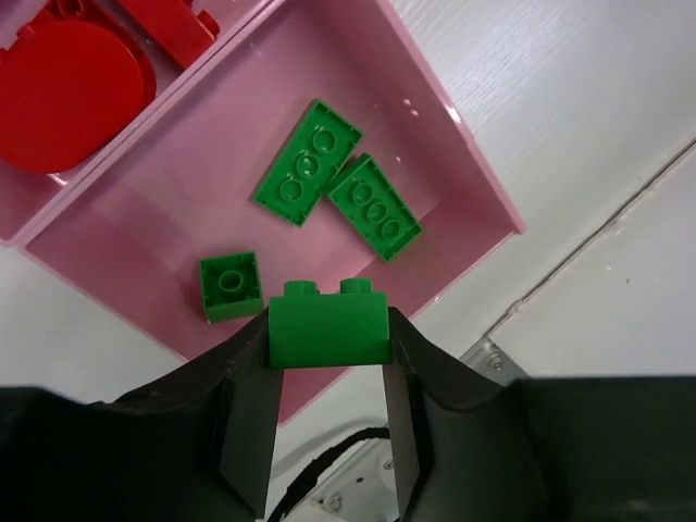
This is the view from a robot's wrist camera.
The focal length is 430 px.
gap fingertips the green brick near [322, 141]:
12 centimeters.
